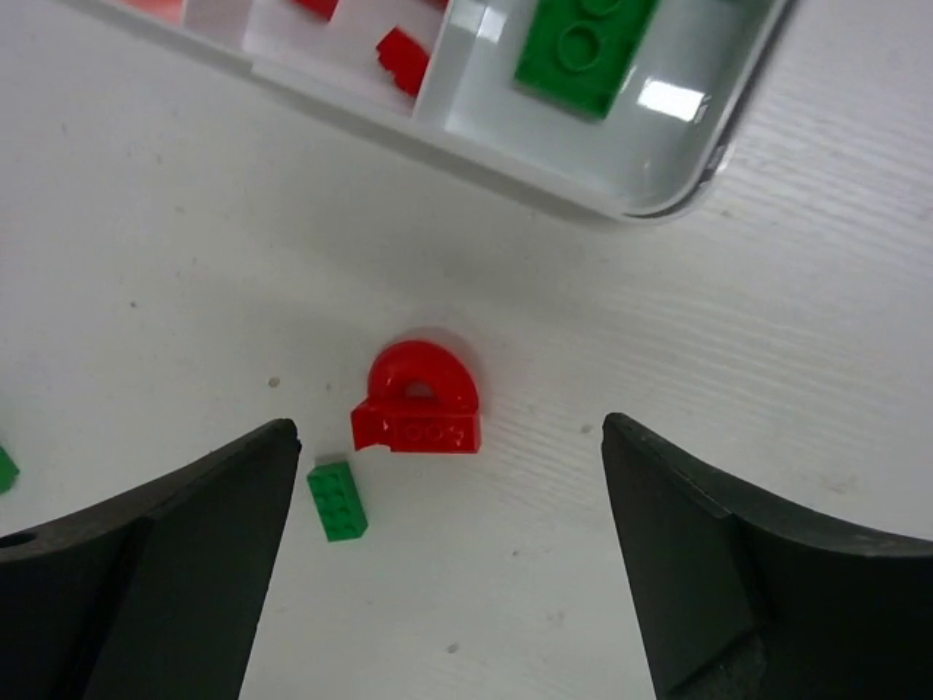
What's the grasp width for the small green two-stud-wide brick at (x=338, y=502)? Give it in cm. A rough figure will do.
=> Somewhere near 2 cm.
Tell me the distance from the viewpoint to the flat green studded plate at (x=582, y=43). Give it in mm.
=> Looks like 167 mm.
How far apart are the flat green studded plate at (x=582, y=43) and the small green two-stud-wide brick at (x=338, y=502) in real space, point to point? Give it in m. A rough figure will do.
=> Around 0.19 m.
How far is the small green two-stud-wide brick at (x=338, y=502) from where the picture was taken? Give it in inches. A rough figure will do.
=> Its depth is about 9 in.
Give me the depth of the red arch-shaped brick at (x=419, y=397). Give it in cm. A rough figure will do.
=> Somewhere near 22 cm.
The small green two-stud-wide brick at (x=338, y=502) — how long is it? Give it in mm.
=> 33 mm, roughly.
